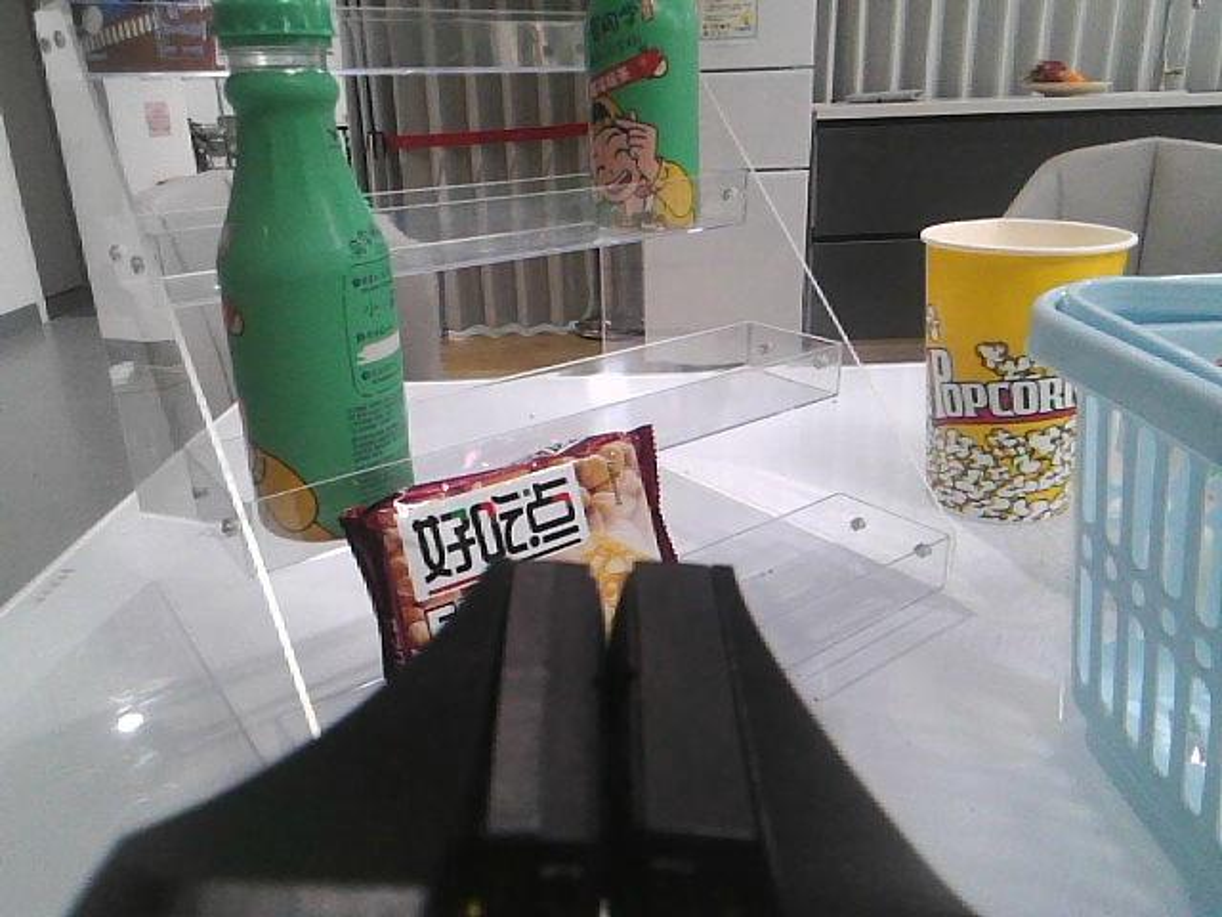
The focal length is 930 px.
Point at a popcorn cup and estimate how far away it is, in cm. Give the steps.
Location: (1012, 365)
Edge pixels: (1029, 220), (1029, 520)
Size in pixels = 520 - 220 = 300 px
Actual size ≈ 19.5 cm
Depth = focal length * actual size / size in pixels = 930 * 19.5 / 300 = 60.5 cm
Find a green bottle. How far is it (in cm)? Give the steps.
Location: (308, 287)
Edge pixels: (218, 277), (388, 250)
Size in pixels = sqrt((388 - 218)^2 + (277 - 250)^2) = 172 px
Actual size ≈ 6.4 cm
Depth = focal length * actual size / size in pixels = 930 * 6.4 / 172 = 34.6 cm
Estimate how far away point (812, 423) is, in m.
0.79
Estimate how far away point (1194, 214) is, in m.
1.55
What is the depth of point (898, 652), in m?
0.47
